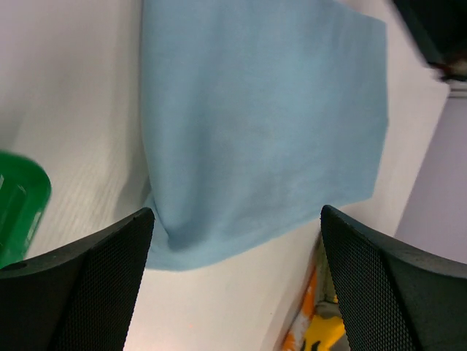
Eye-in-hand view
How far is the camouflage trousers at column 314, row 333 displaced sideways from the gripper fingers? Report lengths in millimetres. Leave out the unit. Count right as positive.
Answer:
+125
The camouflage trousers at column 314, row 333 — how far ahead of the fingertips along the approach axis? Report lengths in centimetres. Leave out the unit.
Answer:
1.7
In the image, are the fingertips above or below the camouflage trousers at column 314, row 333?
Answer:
above
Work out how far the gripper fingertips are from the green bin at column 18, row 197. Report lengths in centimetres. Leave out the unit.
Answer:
11.9
